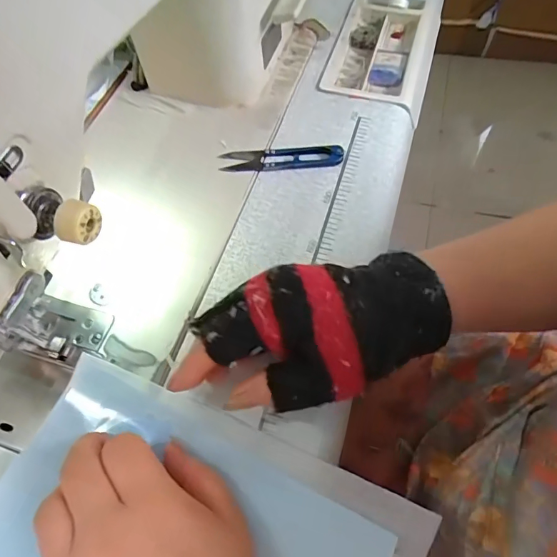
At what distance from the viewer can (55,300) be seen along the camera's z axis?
12.48 inches

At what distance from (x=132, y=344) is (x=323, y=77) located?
0.999 feet

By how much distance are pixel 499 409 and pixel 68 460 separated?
354 millimetres

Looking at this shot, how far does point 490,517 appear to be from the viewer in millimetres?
314

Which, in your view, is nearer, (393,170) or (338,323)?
(338,323)

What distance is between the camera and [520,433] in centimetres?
32.8

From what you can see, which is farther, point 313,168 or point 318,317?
point 313,168

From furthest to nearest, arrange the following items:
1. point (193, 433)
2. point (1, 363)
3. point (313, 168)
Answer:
1. point (313, 168)
2. point (1, 363)
3. point (193, 433)

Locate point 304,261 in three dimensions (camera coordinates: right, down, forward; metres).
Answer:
(0.020, -0.013, 0.331)

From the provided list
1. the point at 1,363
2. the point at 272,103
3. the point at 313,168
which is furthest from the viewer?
the point at 272,103

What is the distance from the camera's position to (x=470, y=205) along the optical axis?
1.277 metres

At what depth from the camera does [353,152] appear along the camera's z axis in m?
0.380

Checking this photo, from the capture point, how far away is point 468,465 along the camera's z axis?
0.362 meters

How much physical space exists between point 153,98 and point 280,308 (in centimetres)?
30.8

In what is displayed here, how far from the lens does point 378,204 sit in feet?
1.178

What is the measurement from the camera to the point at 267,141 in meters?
0.385

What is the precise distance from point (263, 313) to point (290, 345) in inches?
0.83

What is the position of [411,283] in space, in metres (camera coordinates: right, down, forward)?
(0.073, 0.003, 0.236)

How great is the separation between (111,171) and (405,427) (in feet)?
1.277

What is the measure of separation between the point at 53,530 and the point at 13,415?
4.23 inches

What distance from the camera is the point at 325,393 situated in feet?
0.722

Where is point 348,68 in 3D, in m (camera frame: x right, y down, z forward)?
(0.074, -0.220, 0.453)
